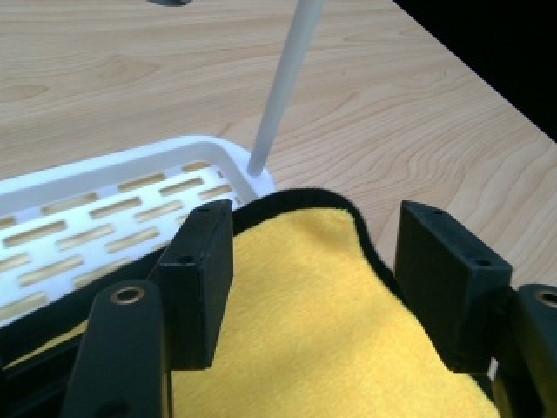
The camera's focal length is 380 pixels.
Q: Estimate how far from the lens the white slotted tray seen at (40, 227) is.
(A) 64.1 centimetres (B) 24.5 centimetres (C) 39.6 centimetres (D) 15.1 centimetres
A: D
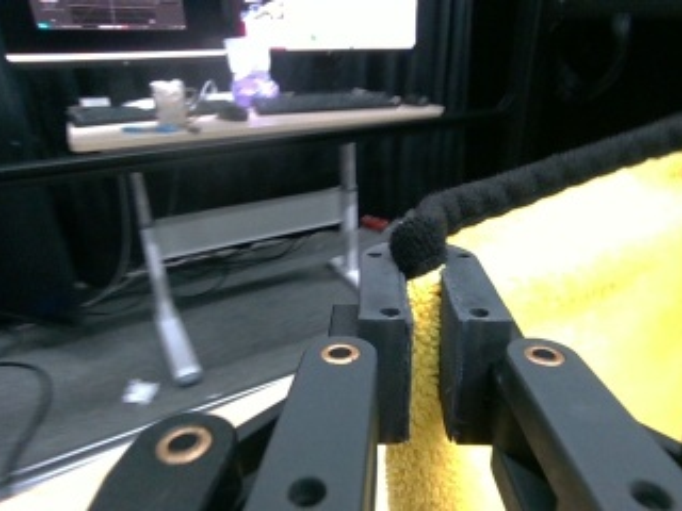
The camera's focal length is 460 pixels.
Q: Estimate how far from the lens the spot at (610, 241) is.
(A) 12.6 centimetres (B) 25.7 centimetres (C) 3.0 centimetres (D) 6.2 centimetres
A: A
